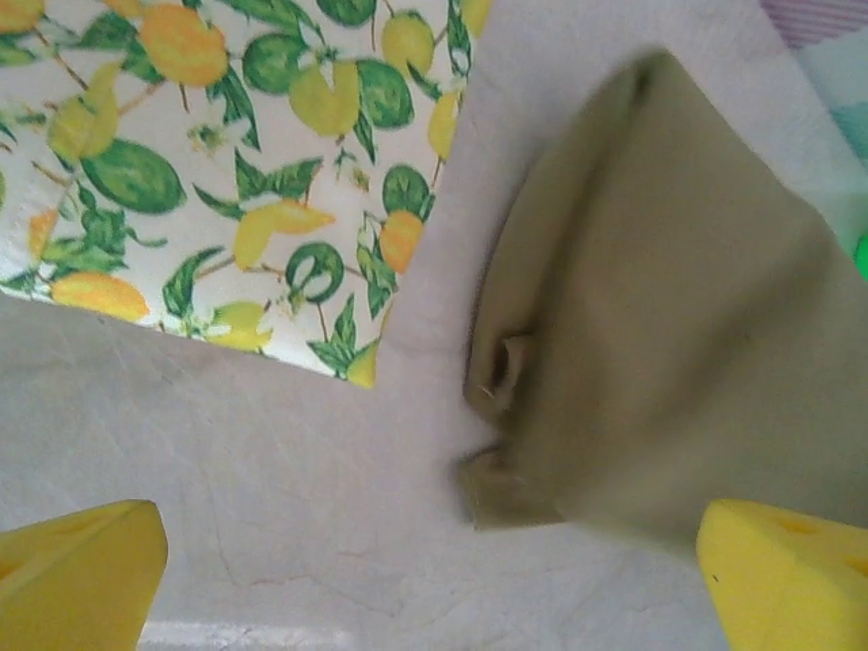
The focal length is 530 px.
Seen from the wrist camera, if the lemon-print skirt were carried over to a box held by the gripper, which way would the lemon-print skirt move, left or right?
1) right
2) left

1)

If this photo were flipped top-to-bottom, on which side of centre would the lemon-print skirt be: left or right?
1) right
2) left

2)

